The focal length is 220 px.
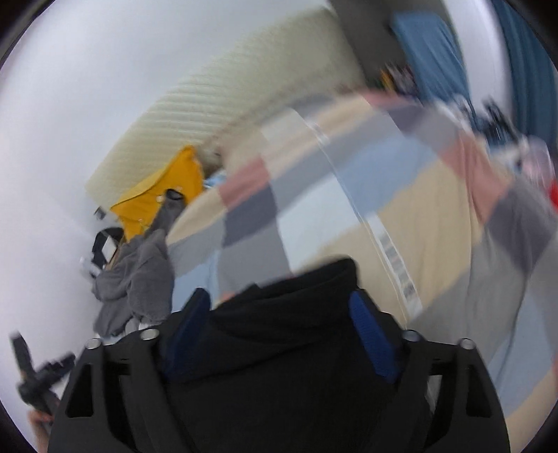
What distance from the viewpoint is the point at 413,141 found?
0.460 metres

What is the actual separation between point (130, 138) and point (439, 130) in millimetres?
1322

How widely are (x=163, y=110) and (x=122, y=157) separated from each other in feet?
1.172

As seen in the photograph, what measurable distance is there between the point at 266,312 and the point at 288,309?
1.19 inches

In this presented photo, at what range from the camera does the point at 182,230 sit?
72.4 cm

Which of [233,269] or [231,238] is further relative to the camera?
[231,238]

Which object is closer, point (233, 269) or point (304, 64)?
point (233, 269)

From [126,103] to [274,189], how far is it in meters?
0.997

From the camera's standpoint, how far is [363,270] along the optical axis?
14.27 inches

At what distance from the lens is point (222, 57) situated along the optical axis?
0.744m

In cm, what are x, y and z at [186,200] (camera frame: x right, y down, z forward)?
(-40.2, -11.7, 88.2)

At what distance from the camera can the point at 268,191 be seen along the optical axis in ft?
2.105

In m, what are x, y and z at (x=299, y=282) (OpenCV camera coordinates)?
(0.029, 0.079, 0.301)

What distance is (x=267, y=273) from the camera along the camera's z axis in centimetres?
47.0

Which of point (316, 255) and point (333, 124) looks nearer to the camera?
point (316, 255)

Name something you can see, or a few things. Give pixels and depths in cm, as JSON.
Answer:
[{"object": "padded headboard", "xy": [222, 104], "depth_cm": 88.9}, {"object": "yellow cushion", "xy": [181, 171], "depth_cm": 90.7}]

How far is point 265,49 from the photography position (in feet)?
2.453

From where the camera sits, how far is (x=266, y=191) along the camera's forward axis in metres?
0.644
